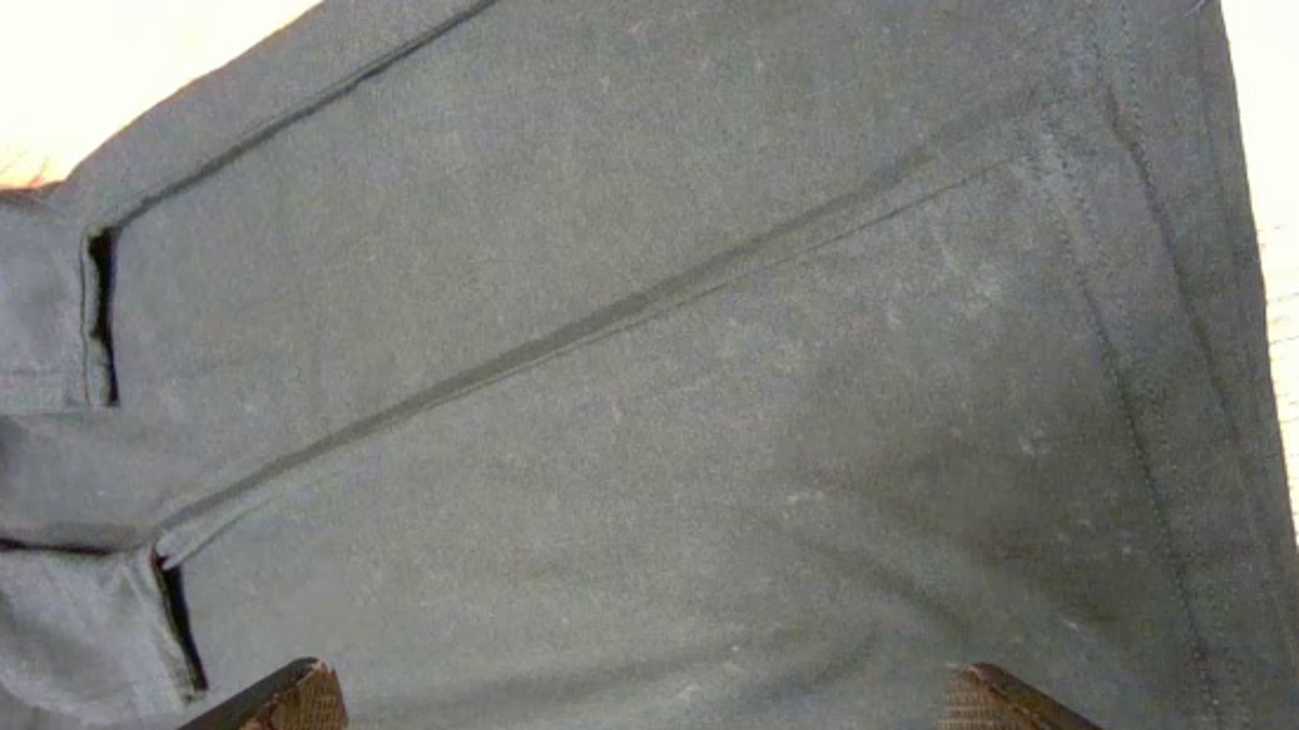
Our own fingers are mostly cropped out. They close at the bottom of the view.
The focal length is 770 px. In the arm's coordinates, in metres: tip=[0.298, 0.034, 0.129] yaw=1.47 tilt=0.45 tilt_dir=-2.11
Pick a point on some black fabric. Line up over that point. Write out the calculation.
Black fabric: at (671, 390)
Spot straight below the gripper: (837, 438)
Offset right in the picture ≈ -0.051 m
Offset up in the picture ≈ 0.010 m
Picture right, in the arm's axes = (cos(yaw), sin(yaw)) = (cos(1.47), sin(1.47)) = (0.101, 0.995)
Picture up, in the arm's axes = (-sin(yaw), cos(yaw)) = (-0.995, 0.101)
Move = offset right × picture right + offset up × picture up = -0.051 × (0.101, 0.995) + 0.010 × (-0.995, 0.101) = (-0.015, -0.050) m
Target = tip + move = (0.298, 0.034) + (-0.015, -0.050) = (0.283, -0.016) m
Length of the move = √((-0.015)² + (-0.050)²) = 0.052 m
Lined up before moving (within 0.02 m)? 0.052 ≥ 0.02, so no
